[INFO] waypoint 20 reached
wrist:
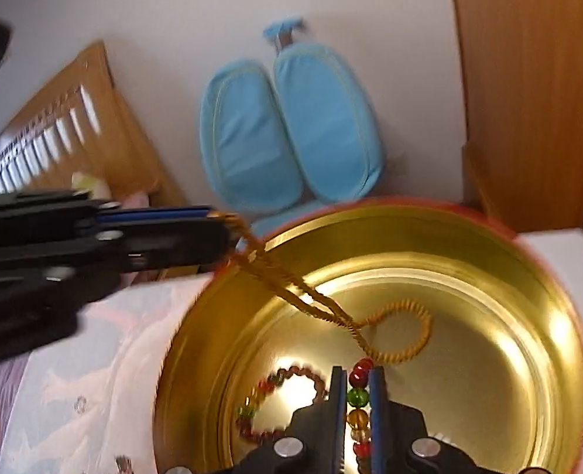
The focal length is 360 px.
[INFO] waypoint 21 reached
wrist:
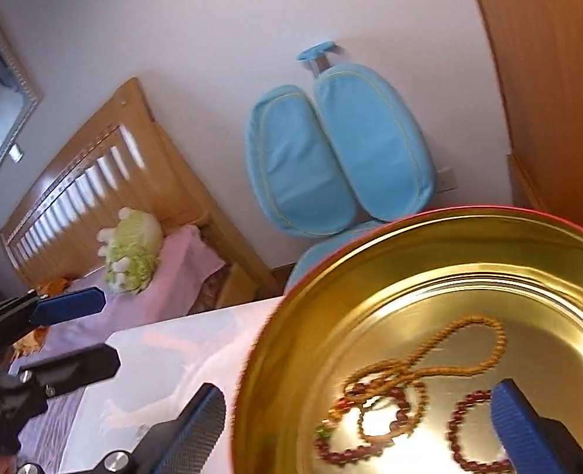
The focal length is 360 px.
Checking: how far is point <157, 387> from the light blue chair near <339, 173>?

About 25.3 in apart.

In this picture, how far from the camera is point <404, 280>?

Somewhere near 11.5 in.

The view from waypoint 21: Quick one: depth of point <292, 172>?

It's 34.2 in away.

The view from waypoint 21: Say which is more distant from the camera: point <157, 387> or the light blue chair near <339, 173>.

The light blue chair near <339, 173> is further.

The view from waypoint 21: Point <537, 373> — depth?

The camera is 7.5 in from point <537, 373>.

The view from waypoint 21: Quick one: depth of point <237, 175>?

It's 51.8 in away.

